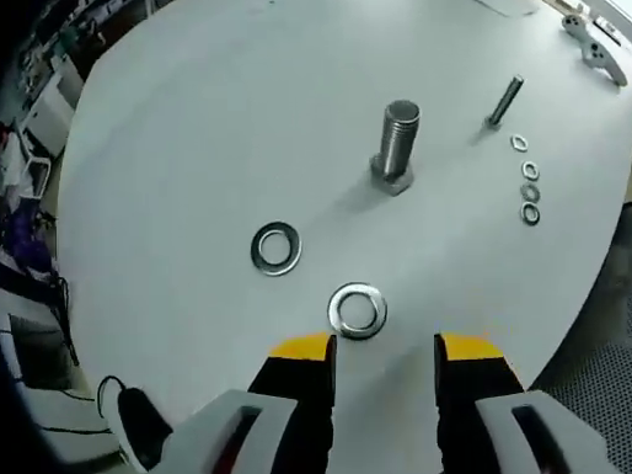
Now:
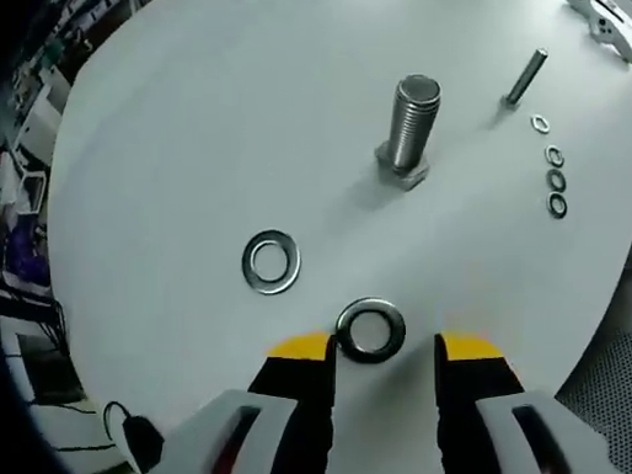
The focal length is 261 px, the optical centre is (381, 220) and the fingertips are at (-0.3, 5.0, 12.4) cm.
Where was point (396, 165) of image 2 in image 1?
[386, 173]
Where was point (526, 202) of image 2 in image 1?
[502, 212]
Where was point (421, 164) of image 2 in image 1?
[406, 173]
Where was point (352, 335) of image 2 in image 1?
[341, 314]
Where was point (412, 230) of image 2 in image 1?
[397, 229]
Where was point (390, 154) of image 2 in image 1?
[381, 164]
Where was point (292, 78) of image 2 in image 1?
[300, 92]
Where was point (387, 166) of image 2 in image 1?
[379, 174]
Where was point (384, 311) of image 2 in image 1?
[370, 295]
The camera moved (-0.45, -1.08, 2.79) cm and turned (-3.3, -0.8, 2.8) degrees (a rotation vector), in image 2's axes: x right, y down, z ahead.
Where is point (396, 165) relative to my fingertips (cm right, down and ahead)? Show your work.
Match in image 1: (386, 173)
Lens distortion: small
Corrected for the turn = (386, 173) rotated by (3.3, 0.8, -2.8) degrees = (387, 157)
Parallax in x = 387 - 396 = -9 px, too small to triangulate
Estimated depth ≈ 14.1 cm
Right of the camera = (x - centre x) * depth / focal length = (396 - 381) * 14.1 / 261 = 0.8 cm
Down from the camera = (y - centre y) * depth / focal length = (165 - 220) * 14.1 / 261 = -3.0 cm
From the fingertips = (right, down, depth) - fingertips = (0.8, -3.0, 14.1) - (-0.3, 5.0, 12.4) = (1.1, -8.0, 1.7) cm
Would the fingertips close on that exact spot? no
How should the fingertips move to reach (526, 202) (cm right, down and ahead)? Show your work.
Match in image 1: (502, 212)
Lens distortion: too large to triangulate
Estimated depth ≈ 15.9 cm
Right of the camera ≈ 10.0 cm
Down from the camera ≈ -1.2 cm
From the fingertips = (right, down, depth) - fingertips = (10.0, -1.2, 15.9) - (-0.3, 5.0, 12.4) = (10.3, -6.2, 3.5) cm
Would the fingertips close on that exact spot? no
